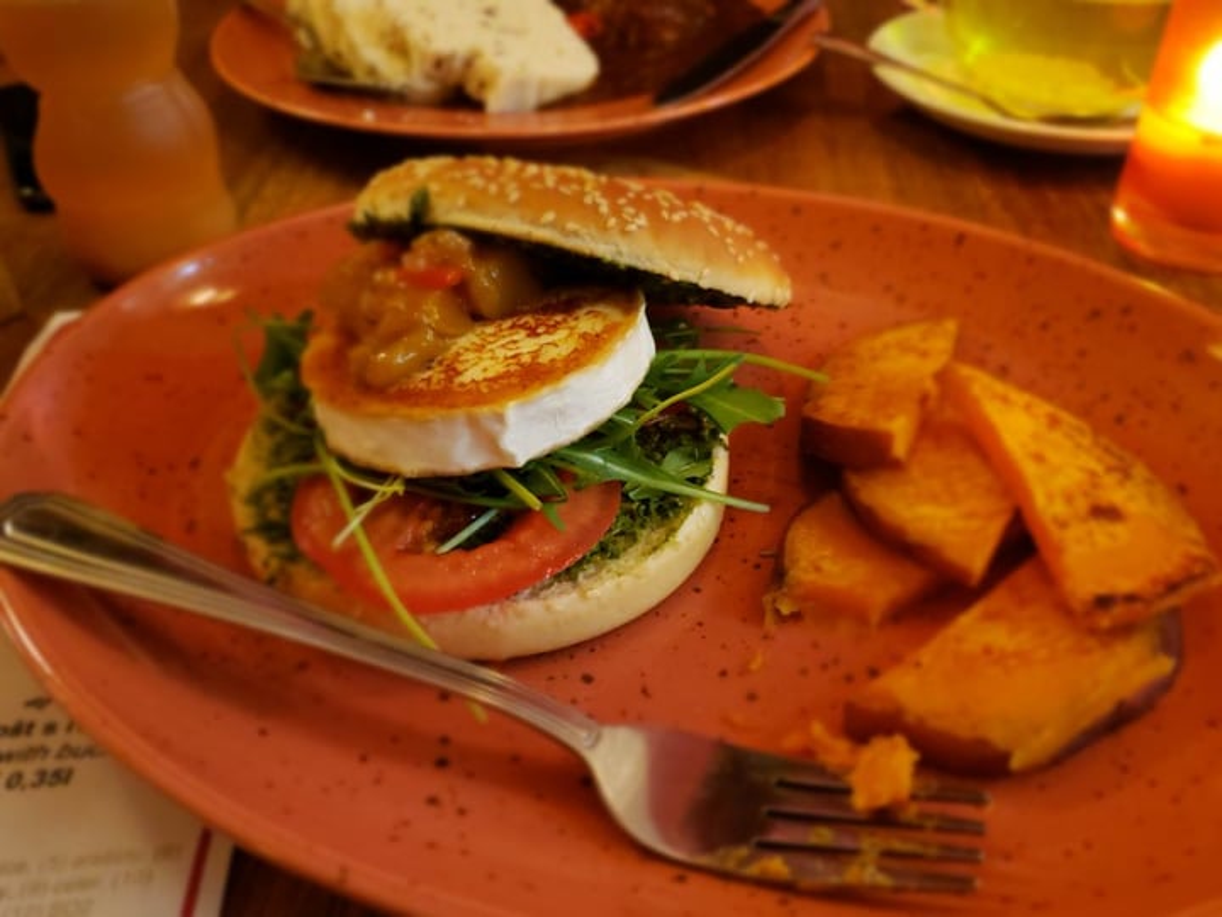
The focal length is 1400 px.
the tomato slice at (457, 566) measured length = 6.7 cm.
depth at the bottom bun half at (518, 612) = 30.4 cm.
depth to the tomato slice at (457, 566) = 30.5 cm.
